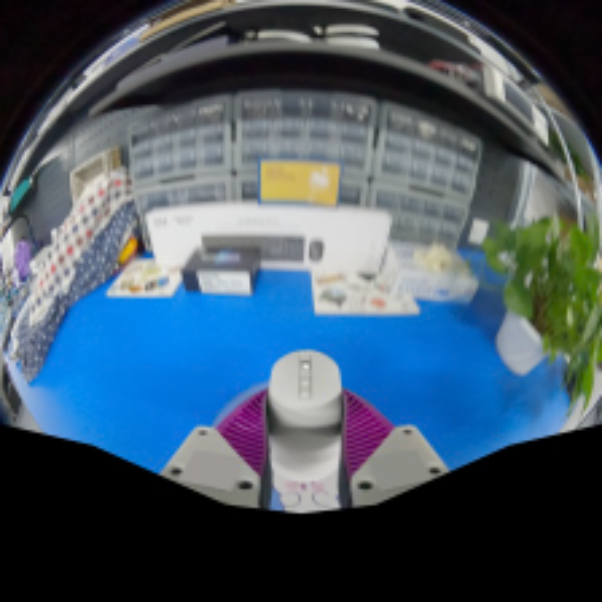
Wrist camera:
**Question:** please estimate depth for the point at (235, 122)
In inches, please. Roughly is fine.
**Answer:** 14

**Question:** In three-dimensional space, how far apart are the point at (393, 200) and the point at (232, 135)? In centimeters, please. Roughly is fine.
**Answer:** 37

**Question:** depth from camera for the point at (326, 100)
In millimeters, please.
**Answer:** 323

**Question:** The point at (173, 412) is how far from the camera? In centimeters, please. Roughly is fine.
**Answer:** 25

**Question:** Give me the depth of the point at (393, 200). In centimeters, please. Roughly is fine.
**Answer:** 46

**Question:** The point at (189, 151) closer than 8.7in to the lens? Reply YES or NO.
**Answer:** NO

